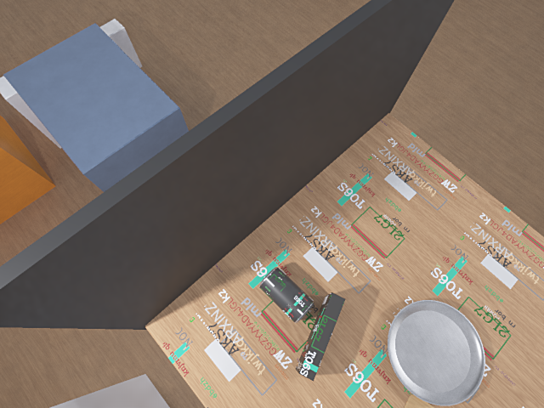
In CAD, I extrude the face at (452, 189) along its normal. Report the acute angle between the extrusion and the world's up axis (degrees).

0°

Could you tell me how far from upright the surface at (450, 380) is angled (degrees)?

90°

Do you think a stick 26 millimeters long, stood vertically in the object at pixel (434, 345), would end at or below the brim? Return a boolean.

false

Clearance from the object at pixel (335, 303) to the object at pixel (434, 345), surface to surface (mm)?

126 millimeters

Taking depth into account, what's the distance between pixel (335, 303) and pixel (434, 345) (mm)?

268 millimeters

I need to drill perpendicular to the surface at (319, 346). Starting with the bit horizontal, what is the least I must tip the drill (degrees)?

90°

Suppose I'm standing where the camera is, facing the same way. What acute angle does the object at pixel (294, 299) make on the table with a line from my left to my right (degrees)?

44°

